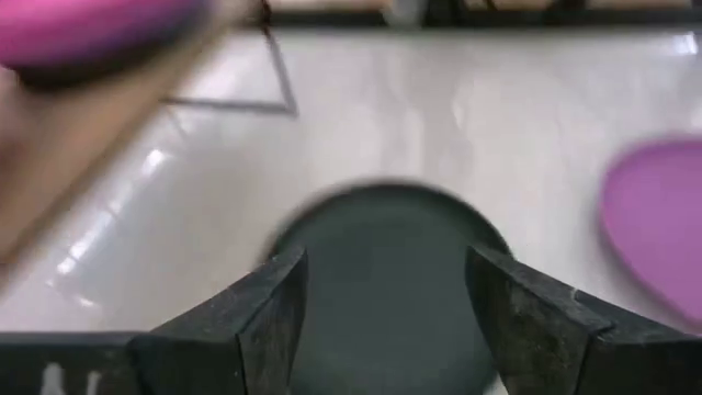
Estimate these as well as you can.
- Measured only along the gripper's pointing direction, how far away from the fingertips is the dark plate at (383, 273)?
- That'd be 17.2 cm.
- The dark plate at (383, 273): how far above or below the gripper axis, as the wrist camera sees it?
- Estimate: 10.9 cm down.
